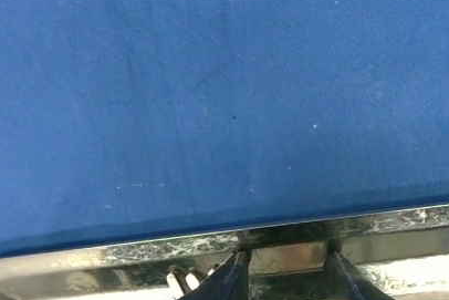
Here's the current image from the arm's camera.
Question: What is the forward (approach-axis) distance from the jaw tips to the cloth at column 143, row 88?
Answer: 32 millimetres

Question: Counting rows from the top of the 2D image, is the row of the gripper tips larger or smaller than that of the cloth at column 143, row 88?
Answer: Larger

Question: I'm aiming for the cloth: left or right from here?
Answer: Left

